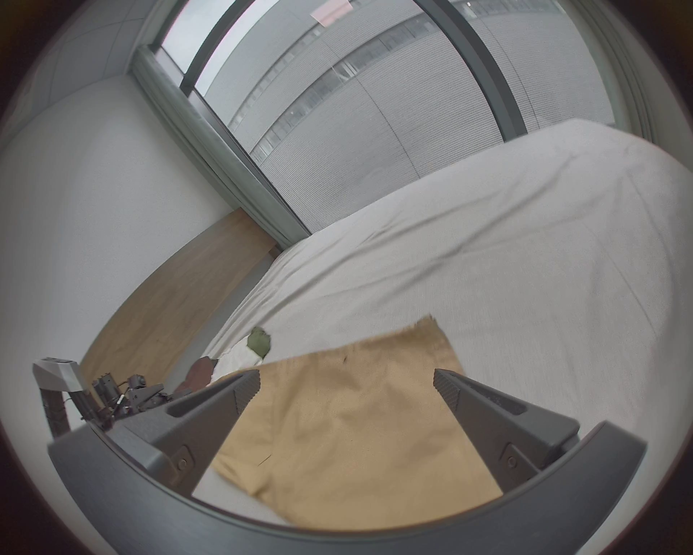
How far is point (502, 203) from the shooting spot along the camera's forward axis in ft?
0.956

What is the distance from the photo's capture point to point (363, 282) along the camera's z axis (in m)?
0.399

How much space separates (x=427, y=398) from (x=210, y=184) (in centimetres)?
165.4

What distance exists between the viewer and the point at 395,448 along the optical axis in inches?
5.41

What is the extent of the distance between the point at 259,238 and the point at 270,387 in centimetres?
120.0

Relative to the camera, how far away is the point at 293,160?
1033 mm

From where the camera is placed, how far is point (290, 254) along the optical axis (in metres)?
1.128

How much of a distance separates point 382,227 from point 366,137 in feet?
2.112

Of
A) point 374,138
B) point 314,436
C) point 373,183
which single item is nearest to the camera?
point 314,436

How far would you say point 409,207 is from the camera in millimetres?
567

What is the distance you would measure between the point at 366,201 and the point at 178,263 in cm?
113.6

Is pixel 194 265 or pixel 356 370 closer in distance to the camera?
pixel 356 370

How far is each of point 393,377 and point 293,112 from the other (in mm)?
1296

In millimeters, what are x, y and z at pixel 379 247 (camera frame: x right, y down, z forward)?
(86, -81, 474)

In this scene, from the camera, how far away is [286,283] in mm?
739

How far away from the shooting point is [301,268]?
2.538 ft

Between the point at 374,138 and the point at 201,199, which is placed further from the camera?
the point at 201,199

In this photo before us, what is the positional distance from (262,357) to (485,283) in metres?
0.488

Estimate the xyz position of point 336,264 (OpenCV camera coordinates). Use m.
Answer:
(-0.026, -0.043, 0.554)

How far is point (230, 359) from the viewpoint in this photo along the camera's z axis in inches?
16.50

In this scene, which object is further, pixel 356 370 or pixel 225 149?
pixel 225 149

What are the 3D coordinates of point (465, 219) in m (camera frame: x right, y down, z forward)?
(0.245, -0.120, 0.335)

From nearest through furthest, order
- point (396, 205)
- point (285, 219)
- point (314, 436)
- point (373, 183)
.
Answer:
point (314, 436), point (396, 205), point (373, 183), point (285, 219)
